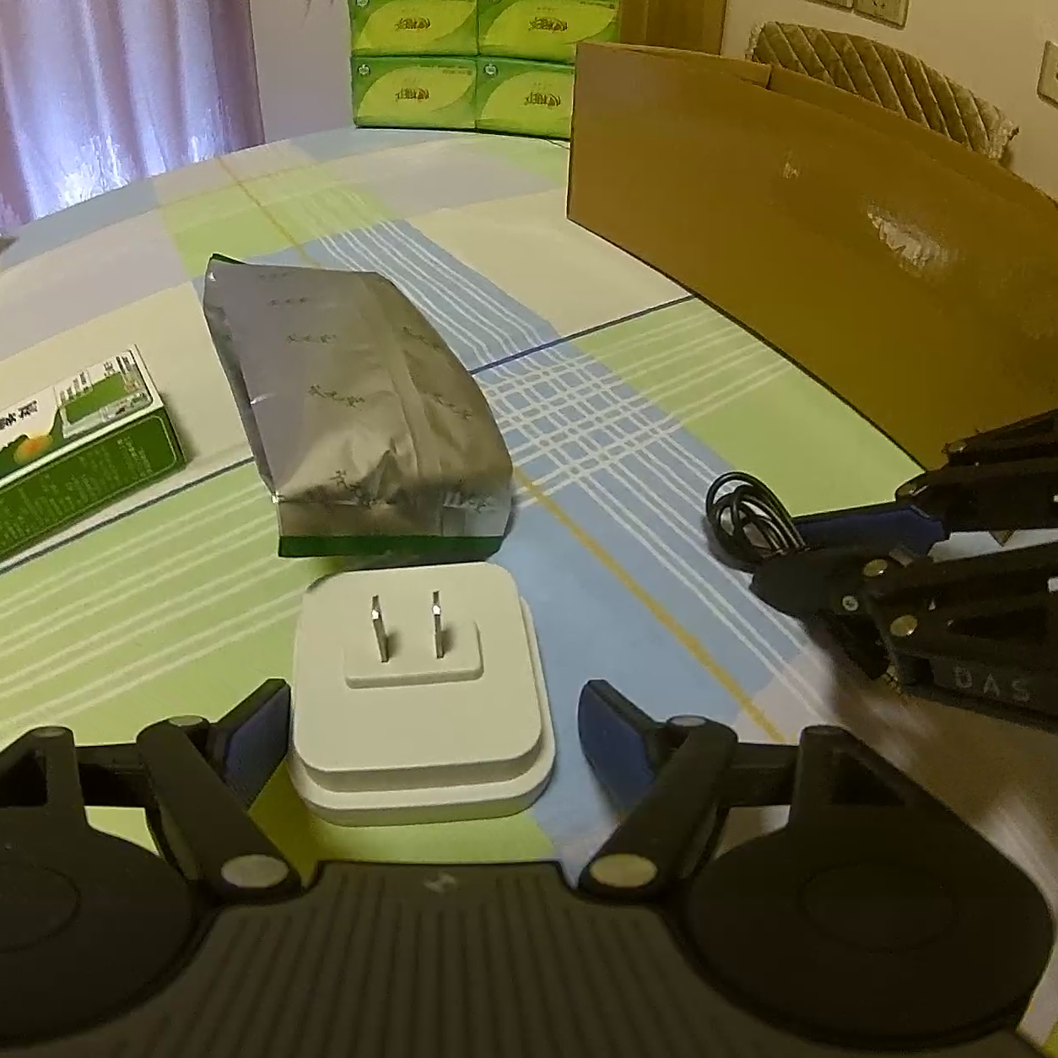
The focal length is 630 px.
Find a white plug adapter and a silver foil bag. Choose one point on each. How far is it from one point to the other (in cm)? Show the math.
White plug adapter: pixel (419, 700), depth ≈ 13.6 cm
Silver foil bag: pixel (362, 405), depth ≈ 17.6 cm
Difference across the image ≈ 7.6 cm
Depth difference = 17.6 − 13.6 = 4.0 cm
Distance = √(difference across the image² + depth difference²) = √(7.6² + 4.0²) = 8.6 cm
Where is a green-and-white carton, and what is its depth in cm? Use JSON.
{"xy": [40, 472], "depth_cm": 18.9}
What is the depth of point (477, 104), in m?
0.51
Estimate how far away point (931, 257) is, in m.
0.18
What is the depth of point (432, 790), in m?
0.13
